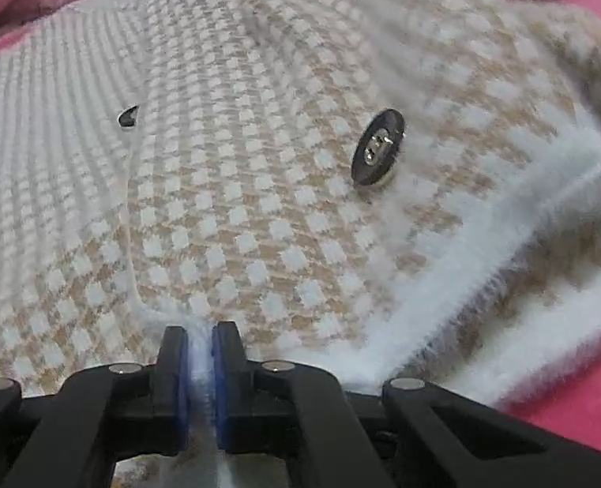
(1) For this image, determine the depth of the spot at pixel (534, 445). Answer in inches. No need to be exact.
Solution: 3 inches.
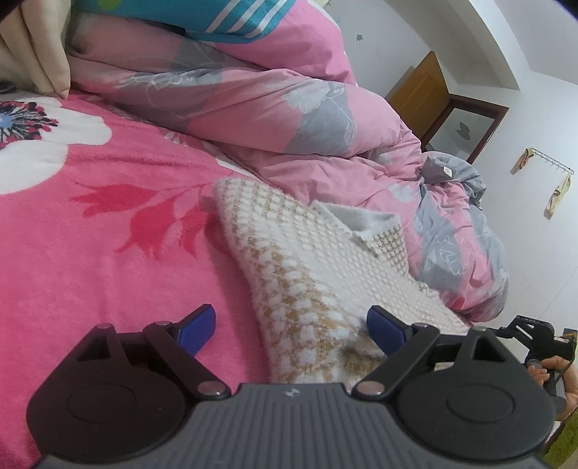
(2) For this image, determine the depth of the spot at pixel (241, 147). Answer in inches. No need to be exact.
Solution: 17 inches.
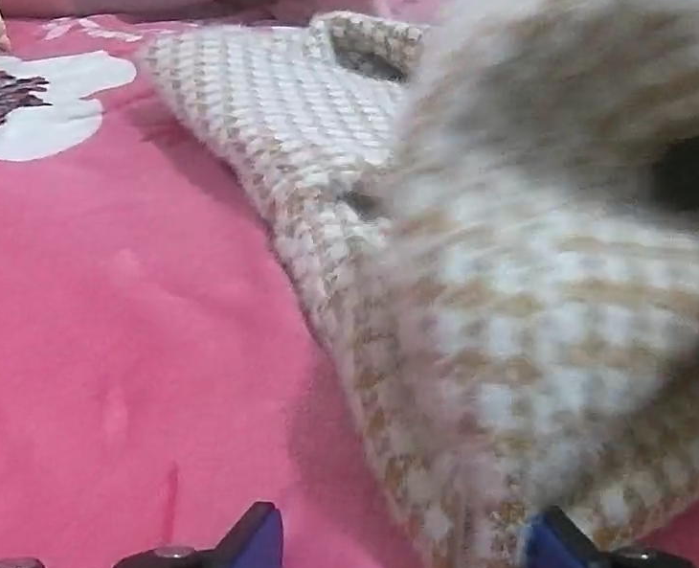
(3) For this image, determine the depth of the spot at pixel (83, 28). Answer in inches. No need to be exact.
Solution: 22 inches.
